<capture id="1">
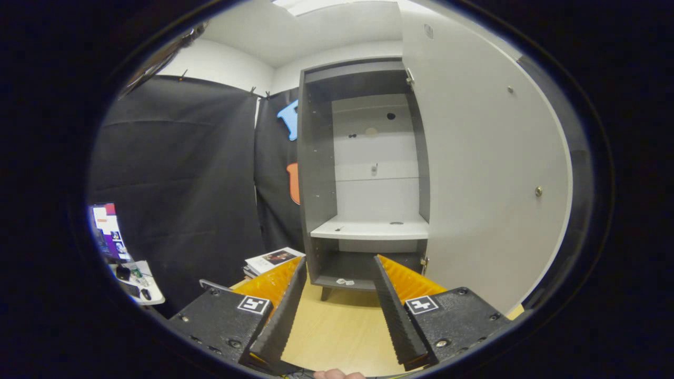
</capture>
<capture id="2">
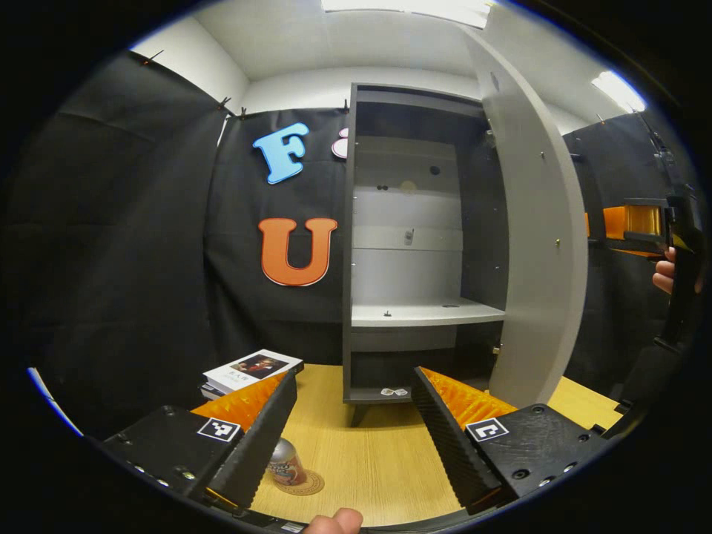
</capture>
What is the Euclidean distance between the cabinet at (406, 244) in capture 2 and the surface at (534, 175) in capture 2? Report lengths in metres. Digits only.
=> 0.434
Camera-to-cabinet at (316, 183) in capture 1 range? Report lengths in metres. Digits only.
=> 0.562
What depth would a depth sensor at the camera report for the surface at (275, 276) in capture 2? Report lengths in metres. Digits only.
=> 0.878
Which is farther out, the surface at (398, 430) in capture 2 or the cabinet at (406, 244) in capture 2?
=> cabinet at (406, 244) in capture 2
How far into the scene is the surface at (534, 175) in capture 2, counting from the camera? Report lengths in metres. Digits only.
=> 0.326
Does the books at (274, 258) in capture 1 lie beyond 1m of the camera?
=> no
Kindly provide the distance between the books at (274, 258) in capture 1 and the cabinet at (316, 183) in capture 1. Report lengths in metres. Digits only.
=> 0.496
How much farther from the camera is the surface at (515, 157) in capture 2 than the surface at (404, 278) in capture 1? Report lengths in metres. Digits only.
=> 0.271
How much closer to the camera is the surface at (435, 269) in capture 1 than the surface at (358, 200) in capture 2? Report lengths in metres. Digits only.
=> 0.385
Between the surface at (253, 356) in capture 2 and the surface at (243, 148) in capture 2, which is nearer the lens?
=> surface at (253, 356) in capture 2
